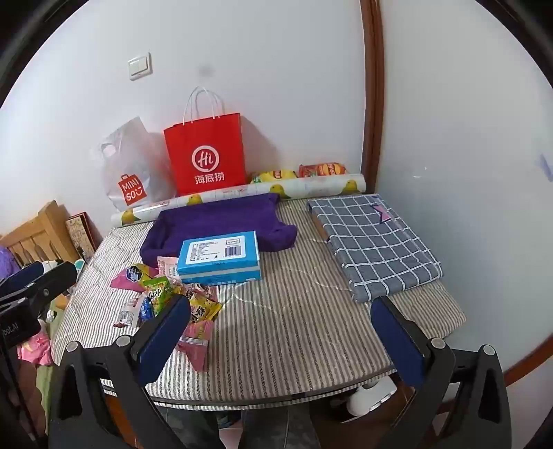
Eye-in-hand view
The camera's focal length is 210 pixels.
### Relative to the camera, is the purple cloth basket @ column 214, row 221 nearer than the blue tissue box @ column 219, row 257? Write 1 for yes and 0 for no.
0

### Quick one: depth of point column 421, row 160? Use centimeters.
49.9 cm

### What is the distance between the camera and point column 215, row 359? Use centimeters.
27.1 cm

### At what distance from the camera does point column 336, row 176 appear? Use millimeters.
657 mm

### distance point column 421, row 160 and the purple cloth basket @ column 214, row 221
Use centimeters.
62.9 cm

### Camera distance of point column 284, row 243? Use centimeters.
46.4 cm

